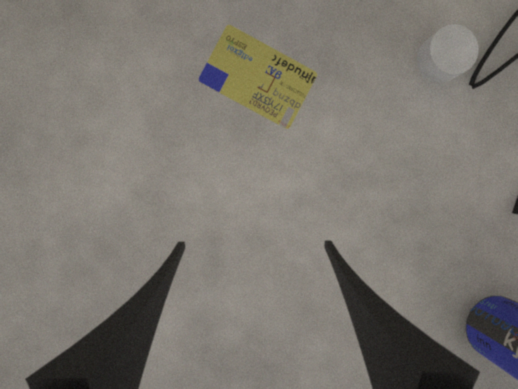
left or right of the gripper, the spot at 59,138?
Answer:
left
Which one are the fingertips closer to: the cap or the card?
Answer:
card
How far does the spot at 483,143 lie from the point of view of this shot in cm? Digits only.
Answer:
23
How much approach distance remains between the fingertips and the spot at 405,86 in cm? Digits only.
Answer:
13
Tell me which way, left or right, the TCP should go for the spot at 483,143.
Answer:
right
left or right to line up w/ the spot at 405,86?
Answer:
right
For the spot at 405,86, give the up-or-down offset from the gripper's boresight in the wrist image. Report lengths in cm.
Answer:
up: 7
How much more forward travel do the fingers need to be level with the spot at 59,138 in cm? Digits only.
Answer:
11
